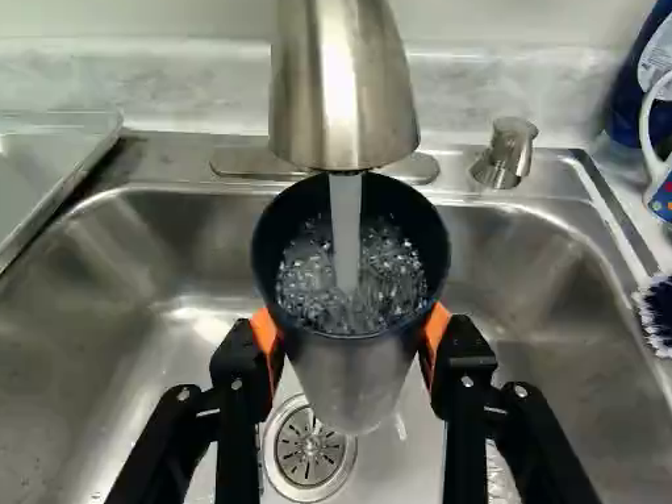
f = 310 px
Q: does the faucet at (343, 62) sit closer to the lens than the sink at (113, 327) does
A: yes
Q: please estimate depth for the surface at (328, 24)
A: 9.7cm
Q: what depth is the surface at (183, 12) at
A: 35.1cm
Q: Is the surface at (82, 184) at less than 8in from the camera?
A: no
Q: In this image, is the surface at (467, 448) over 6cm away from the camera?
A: yes
